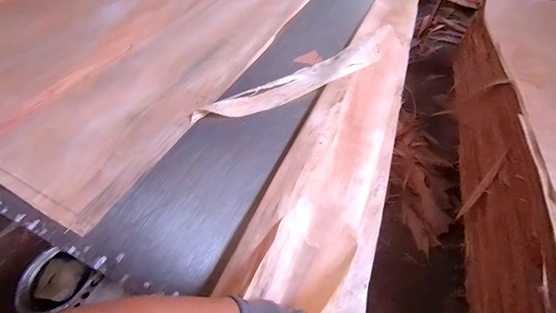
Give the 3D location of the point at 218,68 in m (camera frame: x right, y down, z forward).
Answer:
(-0.272, -0.401, 1.090)

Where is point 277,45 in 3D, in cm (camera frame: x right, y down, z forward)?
(-0.1, -54.8, 118.1)

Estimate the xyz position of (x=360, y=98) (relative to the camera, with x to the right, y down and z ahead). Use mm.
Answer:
(322, -225, 938)

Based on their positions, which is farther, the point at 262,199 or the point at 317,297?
the point at 262,199

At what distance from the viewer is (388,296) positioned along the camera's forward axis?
1.255 meters

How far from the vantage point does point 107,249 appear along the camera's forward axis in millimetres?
622

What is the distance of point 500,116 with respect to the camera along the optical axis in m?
1.178

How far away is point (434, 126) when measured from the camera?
1856 mm

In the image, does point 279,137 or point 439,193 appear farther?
point 439,193

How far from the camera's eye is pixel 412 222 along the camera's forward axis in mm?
1425

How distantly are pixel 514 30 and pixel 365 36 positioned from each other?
1105 millimetres

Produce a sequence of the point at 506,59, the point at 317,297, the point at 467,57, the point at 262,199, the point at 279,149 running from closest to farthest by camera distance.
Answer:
the point at 317,297, the point at 262,199, the point at 279,149, the point at 506,59, the point at 467,57

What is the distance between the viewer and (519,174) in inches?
37.96

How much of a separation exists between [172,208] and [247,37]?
3.173ft

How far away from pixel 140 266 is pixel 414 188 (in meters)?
1.539

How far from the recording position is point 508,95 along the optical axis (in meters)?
1.167

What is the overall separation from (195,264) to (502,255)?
1096mm

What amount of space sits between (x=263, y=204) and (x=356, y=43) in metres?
0.944

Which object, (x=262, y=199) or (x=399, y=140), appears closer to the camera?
(x=262, y=199)

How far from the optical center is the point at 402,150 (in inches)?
72.70

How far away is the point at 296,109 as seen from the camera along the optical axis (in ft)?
3.016

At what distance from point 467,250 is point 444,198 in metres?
0.413

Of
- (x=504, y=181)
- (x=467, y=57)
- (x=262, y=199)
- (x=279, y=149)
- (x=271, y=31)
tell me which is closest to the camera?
(x=262, y=199)
